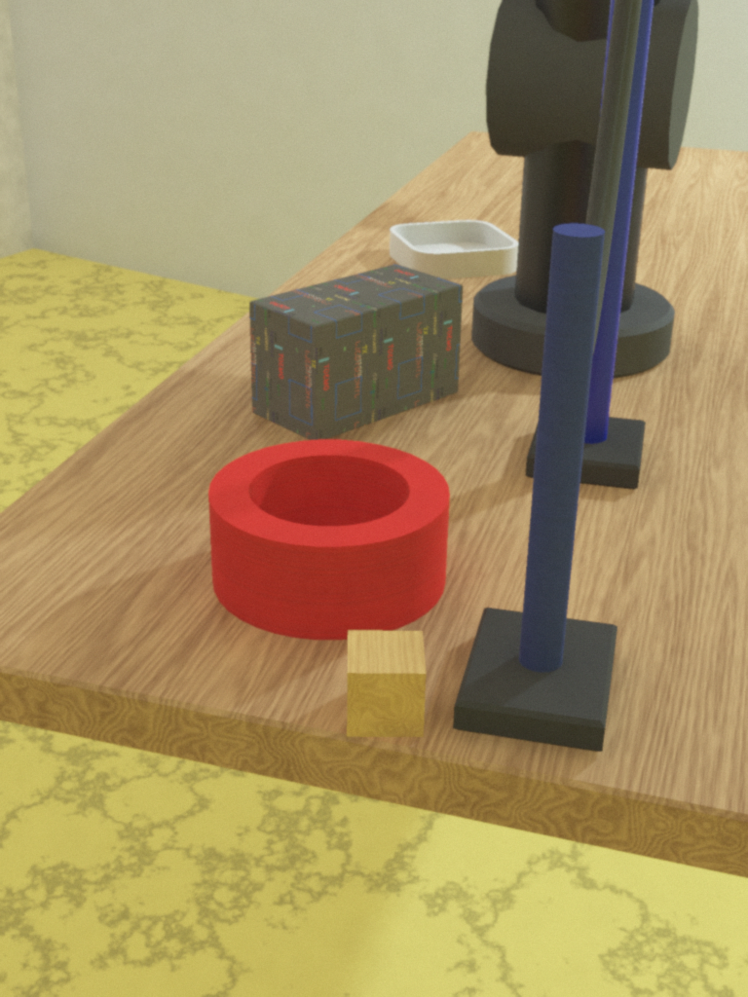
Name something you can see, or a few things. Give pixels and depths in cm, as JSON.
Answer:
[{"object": "tray", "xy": [454, 240], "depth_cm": 115.7}, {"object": "box", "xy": [355, 350], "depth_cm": 76.4}]

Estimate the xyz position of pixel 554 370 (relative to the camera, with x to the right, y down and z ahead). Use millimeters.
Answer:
(66, -47, 473)

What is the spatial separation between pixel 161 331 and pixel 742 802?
3.301 metres

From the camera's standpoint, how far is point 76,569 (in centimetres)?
63.0

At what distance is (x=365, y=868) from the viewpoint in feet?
5.684

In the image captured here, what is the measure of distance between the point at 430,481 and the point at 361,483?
0.044m

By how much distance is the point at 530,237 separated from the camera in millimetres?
874

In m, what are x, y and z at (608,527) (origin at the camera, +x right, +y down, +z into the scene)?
(0.124, 0.015, 0.679)

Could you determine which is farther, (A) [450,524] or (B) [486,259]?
(B) [486,259]

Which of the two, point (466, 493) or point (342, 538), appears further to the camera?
point (466, 493)

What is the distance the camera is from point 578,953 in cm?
160.5

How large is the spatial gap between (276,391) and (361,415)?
5.4cm

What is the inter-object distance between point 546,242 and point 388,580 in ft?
1.229

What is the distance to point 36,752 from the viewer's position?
6.377 feet

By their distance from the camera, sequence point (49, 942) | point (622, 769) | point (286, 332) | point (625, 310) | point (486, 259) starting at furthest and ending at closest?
point (49, 942) > point (486, 259) > point (625, 310) > point (286, 332) > point (622, 769)

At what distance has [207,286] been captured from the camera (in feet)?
13.188

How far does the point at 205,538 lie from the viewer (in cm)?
66.0

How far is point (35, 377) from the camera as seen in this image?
3315mm
